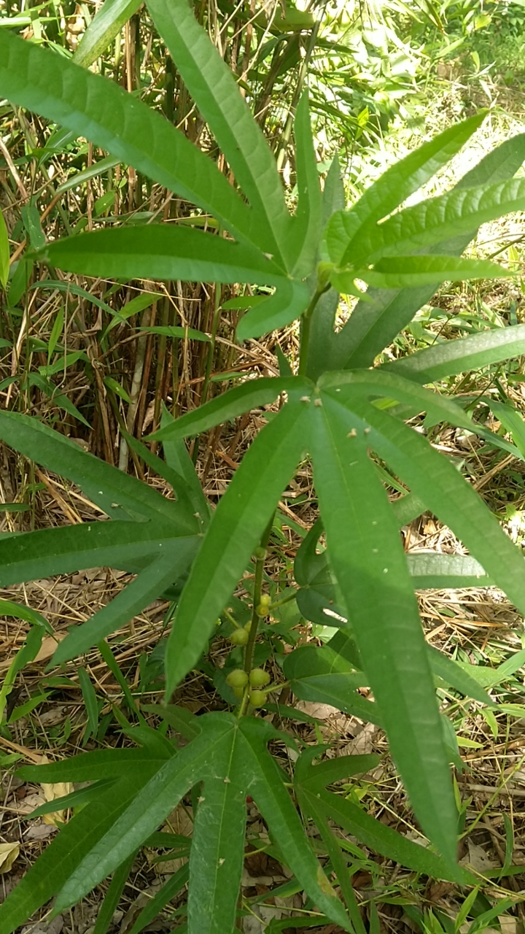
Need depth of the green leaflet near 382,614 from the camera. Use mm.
~303 mm

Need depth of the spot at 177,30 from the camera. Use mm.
~345 mm

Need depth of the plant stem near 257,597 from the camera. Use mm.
~430 mm

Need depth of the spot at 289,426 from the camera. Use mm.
~341 mm

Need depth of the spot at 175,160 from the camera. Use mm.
~328 mm

